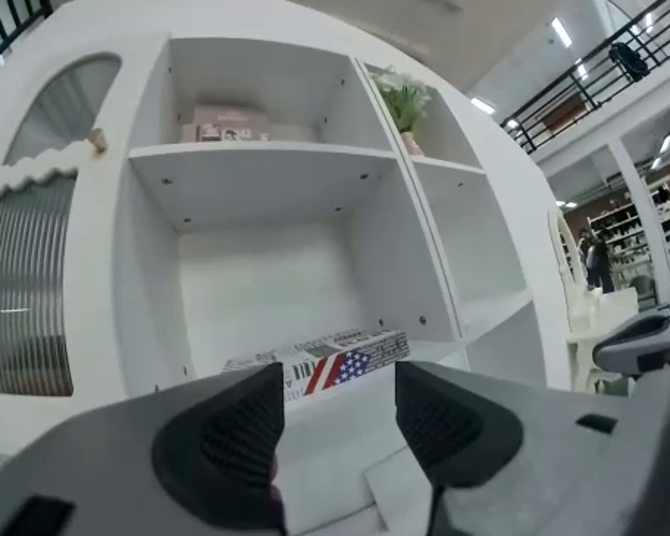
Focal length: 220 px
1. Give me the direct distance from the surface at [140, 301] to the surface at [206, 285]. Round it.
About 19 cm.
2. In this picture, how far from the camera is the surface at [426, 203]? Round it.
It's about 33 cm away.
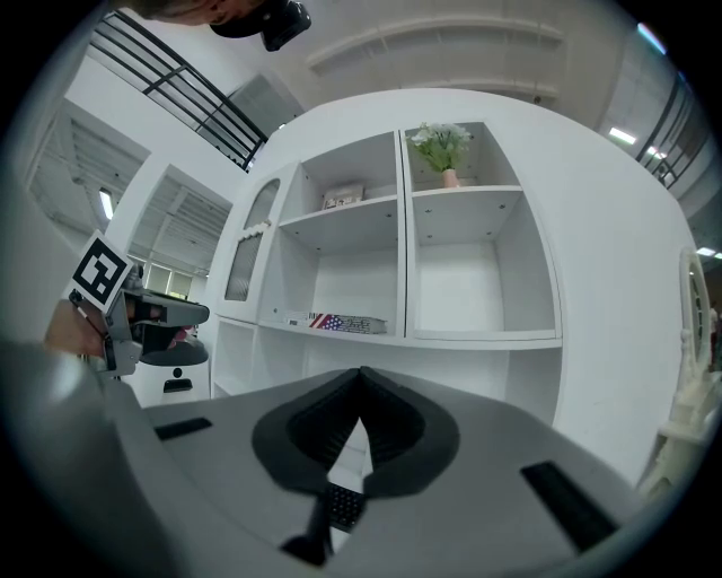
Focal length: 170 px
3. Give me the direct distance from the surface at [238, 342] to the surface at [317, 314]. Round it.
About 48 cm.
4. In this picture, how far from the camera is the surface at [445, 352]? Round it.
It's about 45 cm away.
